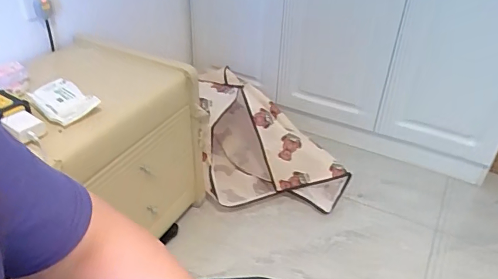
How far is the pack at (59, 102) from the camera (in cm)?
87.7
